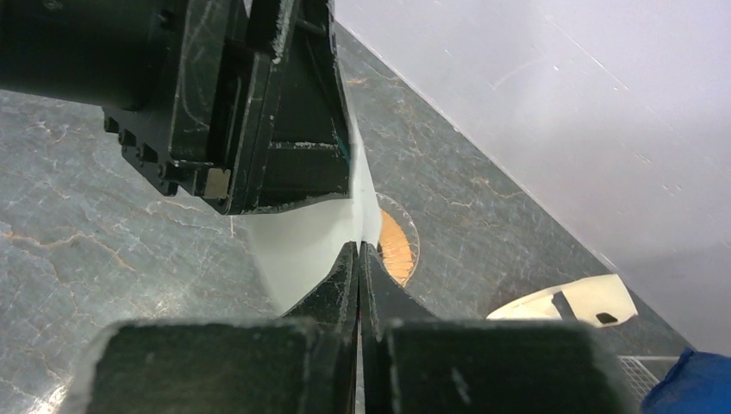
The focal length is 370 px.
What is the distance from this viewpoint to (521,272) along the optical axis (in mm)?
600

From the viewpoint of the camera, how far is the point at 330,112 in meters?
0.15

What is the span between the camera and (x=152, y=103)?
4.31 inches

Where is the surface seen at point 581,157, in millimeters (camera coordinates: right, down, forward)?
(332, -77, 563)

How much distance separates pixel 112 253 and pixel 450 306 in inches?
17.63

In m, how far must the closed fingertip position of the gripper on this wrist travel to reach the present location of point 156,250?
0.40

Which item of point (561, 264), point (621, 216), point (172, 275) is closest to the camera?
point (172, 275)

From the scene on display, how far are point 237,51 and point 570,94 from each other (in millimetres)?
532

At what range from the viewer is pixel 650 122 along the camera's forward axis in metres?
0.47

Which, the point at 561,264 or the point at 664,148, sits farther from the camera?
the point at 561,264

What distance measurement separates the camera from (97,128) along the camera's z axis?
1.605ft

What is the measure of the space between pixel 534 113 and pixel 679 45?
7.33 inches

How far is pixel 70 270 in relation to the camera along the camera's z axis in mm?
422

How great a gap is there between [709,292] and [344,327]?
0.74 meters

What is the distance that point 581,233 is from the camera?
2.142 feet

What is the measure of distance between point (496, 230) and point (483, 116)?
0.636 ft

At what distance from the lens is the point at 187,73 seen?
0.10m

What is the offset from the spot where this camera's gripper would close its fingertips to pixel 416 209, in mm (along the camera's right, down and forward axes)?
(85, -15, 436)

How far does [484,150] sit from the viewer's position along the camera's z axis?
2.203 feet

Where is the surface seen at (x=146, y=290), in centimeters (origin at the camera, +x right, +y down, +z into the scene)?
(-25.8, 9.8, 43.6)

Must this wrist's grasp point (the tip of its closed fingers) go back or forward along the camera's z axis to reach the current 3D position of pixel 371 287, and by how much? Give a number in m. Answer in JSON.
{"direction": "back", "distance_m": 0.052}

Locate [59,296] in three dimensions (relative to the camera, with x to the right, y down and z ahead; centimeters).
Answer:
(-33.9, 9.9, 41.0)

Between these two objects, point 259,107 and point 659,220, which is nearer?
point 259,107

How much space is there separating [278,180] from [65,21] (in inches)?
2.94

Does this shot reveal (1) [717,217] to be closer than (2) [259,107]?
No

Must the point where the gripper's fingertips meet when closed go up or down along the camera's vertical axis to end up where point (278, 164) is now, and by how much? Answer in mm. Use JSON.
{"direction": "up", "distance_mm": 34}

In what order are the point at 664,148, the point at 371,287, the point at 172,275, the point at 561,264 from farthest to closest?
1. the point at 561,264
2. the point at 664,148
3. the point at 172,275
4. the point at 371,287
